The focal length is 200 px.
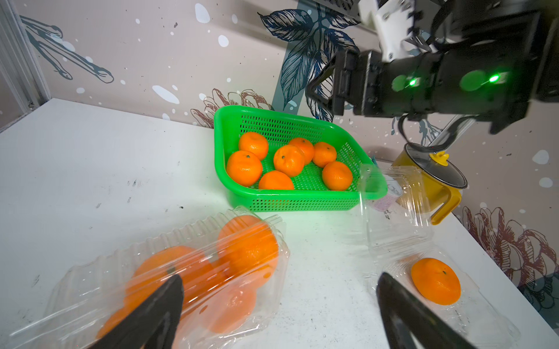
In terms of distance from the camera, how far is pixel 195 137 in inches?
19.87

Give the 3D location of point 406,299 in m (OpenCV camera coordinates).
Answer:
(0.049, 0.046, 0.075)

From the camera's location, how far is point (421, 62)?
0.645 feet

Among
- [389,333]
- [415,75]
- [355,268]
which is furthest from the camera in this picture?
[355,268]

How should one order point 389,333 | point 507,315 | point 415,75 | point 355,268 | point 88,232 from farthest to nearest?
point 507,315, point 355,268, point 88,232, point 415,75, point 389,333

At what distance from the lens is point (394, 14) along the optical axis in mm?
230

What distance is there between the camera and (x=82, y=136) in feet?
1.309

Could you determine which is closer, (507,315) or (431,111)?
(431,111)

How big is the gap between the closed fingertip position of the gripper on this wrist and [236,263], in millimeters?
106

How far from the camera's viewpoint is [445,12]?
0.568ft

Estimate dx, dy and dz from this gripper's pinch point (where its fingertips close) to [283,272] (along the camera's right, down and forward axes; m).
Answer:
(0.009, 0.110, 0.233)

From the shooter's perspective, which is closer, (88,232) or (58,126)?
(88,232)

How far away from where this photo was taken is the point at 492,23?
5.84 inches

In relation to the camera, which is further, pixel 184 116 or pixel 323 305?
pixel 184 116

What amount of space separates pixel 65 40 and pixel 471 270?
3.405 ft

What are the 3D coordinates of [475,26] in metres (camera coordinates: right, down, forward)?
(0.158, -0.107, 0.156)

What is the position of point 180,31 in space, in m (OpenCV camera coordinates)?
(-0.218, -0.291, 0.438)

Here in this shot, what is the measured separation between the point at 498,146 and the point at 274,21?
0.729 metres

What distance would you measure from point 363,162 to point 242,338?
1.376 feet

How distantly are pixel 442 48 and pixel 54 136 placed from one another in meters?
0.624

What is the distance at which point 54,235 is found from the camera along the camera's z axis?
0.270 metres

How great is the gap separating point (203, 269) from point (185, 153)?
0.335 metres

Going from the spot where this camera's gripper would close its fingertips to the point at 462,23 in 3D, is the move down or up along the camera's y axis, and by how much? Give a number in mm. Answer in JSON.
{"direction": "up", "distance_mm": 164}

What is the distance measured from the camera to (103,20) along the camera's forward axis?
405 mm

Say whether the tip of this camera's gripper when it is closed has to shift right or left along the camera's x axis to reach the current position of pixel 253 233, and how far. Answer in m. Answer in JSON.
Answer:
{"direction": "left", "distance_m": 0.027}

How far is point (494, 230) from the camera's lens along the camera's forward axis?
578 millimetres

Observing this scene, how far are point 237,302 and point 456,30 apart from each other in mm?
312
